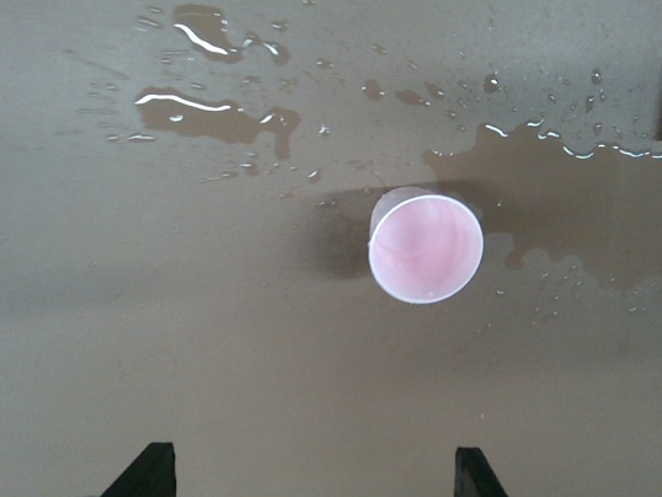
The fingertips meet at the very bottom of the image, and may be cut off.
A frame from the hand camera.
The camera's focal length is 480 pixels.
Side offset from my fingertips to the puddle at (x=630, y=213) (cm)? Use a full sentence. The arm's lateral step to align the jaws with the puddle at (x=630, y=213) is 25.4 cm right.
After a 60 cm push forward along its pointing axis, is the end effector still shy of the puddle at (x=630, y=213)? No.
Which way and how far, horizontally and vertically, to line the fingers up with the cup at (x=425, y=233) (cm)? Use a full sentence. Aiming the tool tip at the cup at (x=425, y=233) without moving forward requires 7.5 cm right and 9.1 cm up.
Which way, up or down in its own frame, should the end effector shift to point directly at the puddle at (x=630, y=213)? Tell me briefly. You'd move up.
